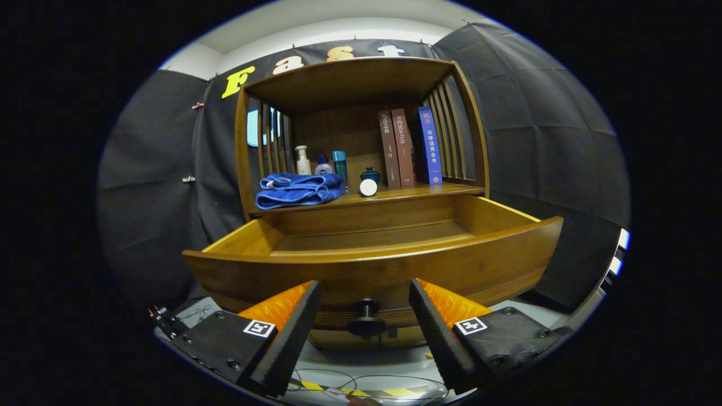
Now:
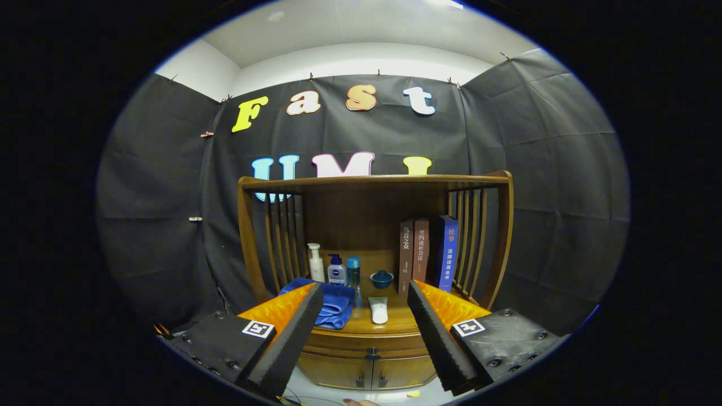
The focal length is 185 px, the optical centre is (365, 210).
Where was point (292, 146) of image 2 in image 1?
hidden
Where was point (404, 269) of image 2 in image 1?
[388, 154]
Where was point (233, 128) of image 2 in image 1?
[223, 95]
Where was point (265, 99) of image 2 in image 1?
[252, 68]
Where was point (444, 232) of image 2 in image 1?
[419, 117]
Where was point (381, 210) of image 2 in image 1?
[362, 120]
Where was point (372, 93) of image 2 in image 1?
[350, 52]
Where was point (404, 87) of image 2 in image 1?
[379, 46]
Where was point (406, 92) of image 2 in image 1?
[380, 49]
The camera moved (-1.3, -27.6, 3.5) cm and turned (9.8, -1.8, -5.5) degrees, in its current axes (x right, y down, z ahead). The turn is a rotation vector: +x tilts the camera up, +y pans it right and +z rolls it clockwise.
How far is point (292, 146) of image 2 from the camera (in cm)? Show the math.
Match in image 1: hidden, so can't triangulate
Depth ≈ 100.8 cm
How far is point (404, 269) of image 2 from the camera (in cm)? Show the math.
Match in image 1: (388, 154)
Lens distortion: too large to triangulate
Depth ≈ 48.6 cm
